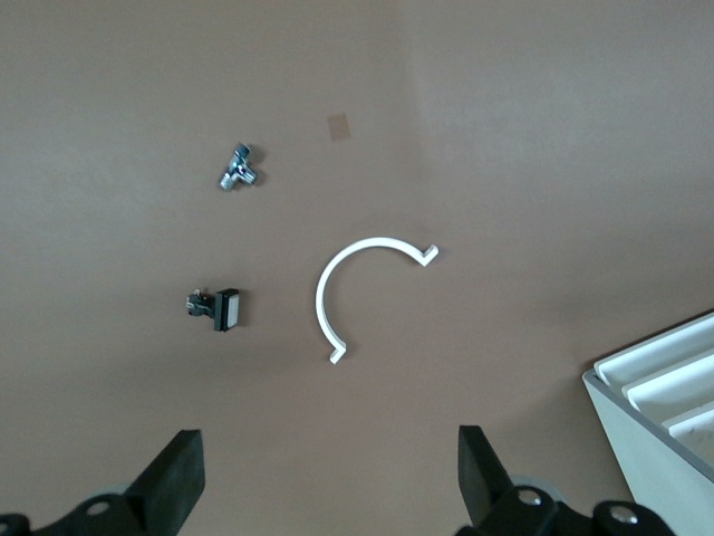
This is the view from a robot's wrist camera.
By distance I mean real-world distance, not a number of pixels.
The straight-line distance between pixel column 398, row 166 and pixel column 113, row 355 is 17.9 inches.
Relative to the camera, pixel column 427, row 380 sits at a depth of 23.0 inches.
Going straight from pixel column 570, row 26 to pixel column 108, row 264 covers 25.4 inches.
The straight-line distance between pixel column 505, row 26 and pixel column 143, row 66 is 17.3 inches.
The distance between the camera and pixel column 113, row 355 comes out to 22.8 inches.
